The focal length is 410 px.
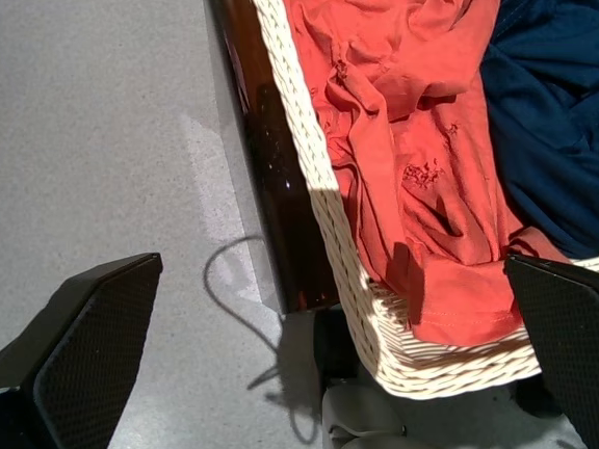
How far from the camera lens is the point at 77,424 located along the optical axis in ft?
0.227

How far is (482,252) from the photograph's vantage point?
0.781ft

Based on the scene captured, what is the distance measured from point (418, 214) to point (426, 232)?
0.012m

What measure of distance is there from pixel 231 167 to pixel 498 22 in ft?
1.477

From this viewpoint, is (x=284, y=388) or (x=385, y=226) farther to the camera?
(x=284, y=388)

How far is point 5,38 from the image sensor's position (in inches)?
26.77

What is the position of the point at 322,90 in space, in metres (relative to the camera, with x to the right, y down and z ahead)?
(0.015, -0.084, 0.258)

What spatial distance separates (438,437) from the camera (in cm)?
58.5

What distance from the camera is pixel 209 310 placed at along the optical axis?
2.064 feet

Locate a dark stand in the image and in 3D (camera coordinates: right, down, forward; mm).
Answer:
(269, 173), at (-21, -36, 284)

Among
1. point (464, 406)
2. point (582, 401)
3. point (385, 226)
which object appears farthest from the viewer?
point (464, 406)

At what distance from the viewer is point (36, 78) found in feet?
2.204

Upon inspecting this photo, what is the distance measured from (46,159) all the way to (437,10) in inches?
25.54

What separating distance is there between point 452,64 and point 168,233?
51.4 centimetres

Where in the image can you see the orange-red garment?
(406, 131)

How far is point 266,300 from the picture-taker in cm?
62.9

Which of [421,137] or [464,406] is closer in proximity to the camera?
[421,137]

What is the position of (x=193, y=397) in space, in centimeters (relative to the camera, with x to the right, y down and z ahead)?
(-16.2, 26.5, 61.4)

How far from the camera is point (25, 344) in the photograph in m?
0.066
